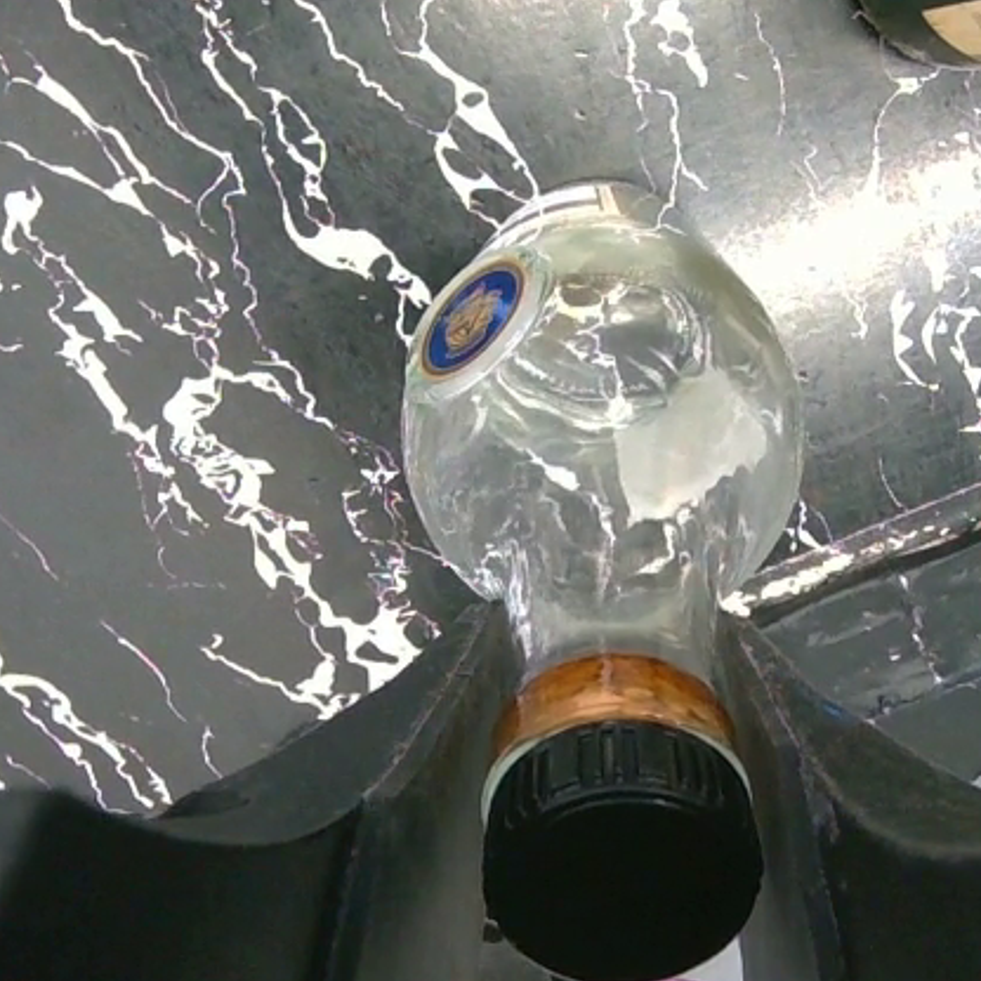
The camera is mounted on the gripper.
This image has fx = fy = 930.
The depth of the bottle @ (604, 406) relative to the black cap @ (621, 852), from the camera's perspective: farther.
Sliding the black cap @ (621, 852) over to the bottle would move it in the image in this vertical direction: up.
